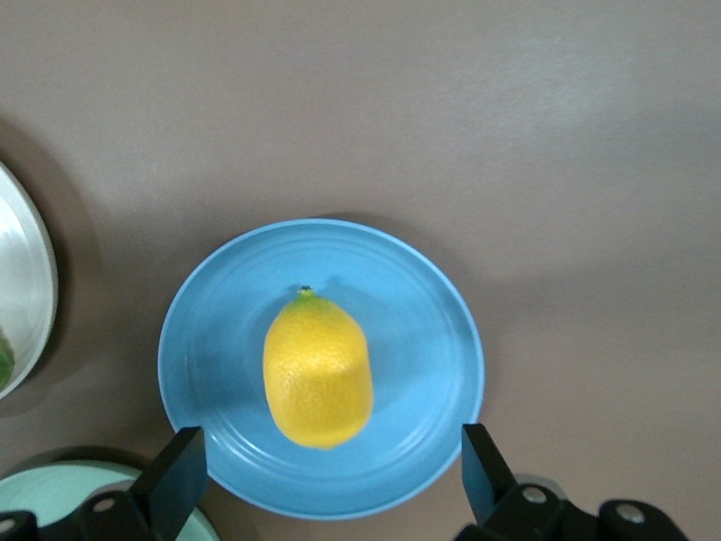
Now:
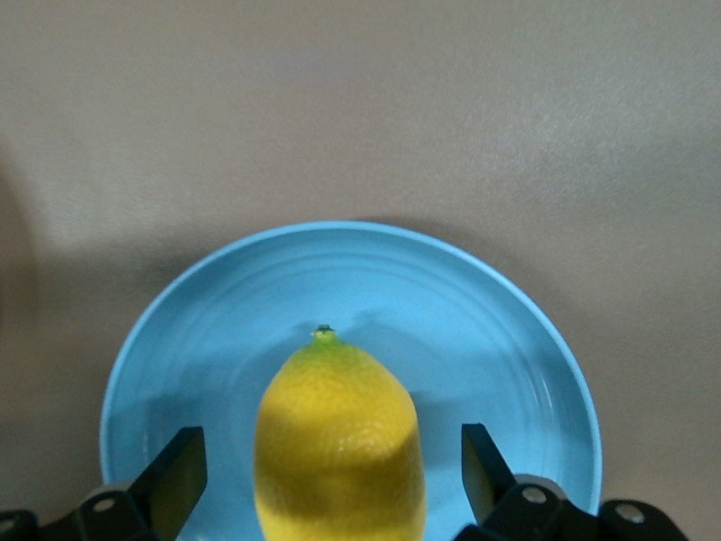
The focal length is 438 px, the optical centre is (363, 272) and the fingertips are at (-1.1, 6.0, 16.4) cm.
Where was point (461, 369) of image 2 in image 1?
[398, 315]
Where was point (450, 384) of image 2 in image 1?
[390, 325]
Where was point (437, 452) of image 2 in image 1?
[381, 371]
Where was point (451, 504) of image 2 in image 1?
[389, 407]
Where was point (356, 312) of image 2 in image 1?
[328, 277]
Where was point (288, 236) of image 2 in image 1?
[280, 228]
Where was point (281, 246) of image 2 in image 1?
[274, 234]
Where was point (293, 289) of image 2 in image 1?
[284, 262]
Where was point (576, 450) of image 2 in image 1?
[467, 360]
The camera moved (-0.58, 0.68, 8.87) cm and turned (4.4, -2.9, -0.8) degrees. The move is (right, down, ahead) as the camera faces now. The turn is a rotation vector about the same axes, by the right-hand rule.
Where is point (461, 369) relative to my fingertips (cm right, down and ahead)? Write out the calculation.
In image 1: (398, 315)
Lens distortion: small
Without the rotation = (398, 315) rotated by (-4.4, 2.9, 0.8) degrees = (420, 350)
Disparity in x = 420 − 461 = -41 px
Pixels from centre = 420 − 363 = 57 px
Depth = (focal length × move right − pixels from centre × move ahead) / disparity = (438 × (-0.58) − 57 × 8.87) / (-41) = (-254.04 − 505.59) / (-41) = -759.63 / (-41) = 18.5 cm
Right of the camera = (x − centre x) × depth / focal length = (461 − 363) × 18.5 / 438 = 4.1 cm
Down from the camera = (y − centre y) × depth / focal length = (369 − 272) × 18.5 / 438 = 4.1 cm
Offset = (right, down, depth) − fingertips = (4.1, 4.1, 18.5) − (-1.1, 6.0, 16.4) = (5.2, -1.9, 2.1) cm
Would the fingertips close on that exact spot? no
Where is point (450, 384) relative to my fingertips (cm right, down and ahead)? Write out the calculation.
In image 1: (390, 325)
Lens distortion: small
Without the rotation = (390, 325) rotated by (-4.4, 2.9, 0.8) degrees = (412, 360)
Disparity in x = 412 − 450 = -38 px
Pixels from centre = 412 − 363 = 49 px
Depth = (focal length × move right − pixels from centre × move ahead) / disparity = (438 × (-0.58) − 49 × 8.87) / (-38) = (-254.04 − 434.63) / (-38) = -688.67 / (-38) = 18.1 cm
Right of the camera = (x − centre x) × depth / focal length = (450 − 363) × 18.1 / 438 = 3.6 cm
Down from the camera = (y − centre y) × depth / focal length = (384 − 272) × 18.1 / 438 = 4.6 cm
Offset = (right, down, depth) − fingertips = (3.6, 4.6, 18.1) − (-1.1, 6.0, 16.4) = (4.7, -1.4, 1.7) cm
Would the fingertips close on that exact spot? no
